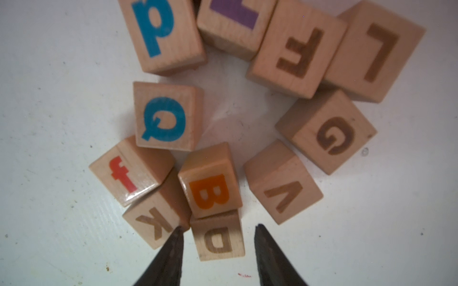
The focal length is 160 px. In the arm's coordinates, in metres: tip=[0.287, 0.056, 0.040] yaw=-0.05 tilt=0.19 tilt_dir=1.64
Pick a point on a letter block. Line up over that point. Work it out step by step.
Letter block: at (323, 124)
Spot straight below the gripper: (223, 229)
Offset right in the picture ≈ 0.049 m
Offset up in the picture ≈ 0.062 m
Picture right, in the arm's axes = (cos(yaw), sin(yaw)) = (cos(-0.05), sin(-0.05)) = (0.999, -0.050)
Picture up, in the arm's axes = (-sin(yaw), cos(yaw)) = (0.050, 0.999)
Move = offset right × picture right + offset up × picture up = 0.049 × (0.999, -0.050) + 0.062 × (0.050, 0.999) = (0.052, 0.059) m
Goal = tip + move = (0.287, 0.056) + (0.052, 0.059) = (0.339, 0.115) m
Distance to move = √(0.052² + 0.059²) = 0.079 m
Lined up already (within 0.02 m)? 0.079 ≥ 0.02, so no
